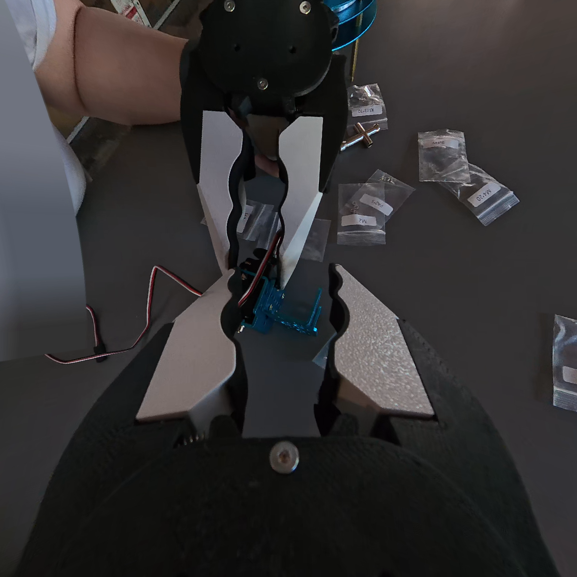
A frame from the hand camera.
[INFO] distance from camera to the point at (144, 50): 9.6 in
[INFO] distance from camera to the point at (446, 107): 9.6 in
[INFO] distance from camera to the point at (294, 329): 7.5 in
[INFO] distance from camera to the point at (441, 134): 9.1 in
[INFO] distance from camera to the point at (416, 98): 9.9 in
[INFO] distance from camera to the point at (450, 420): 2.4 in
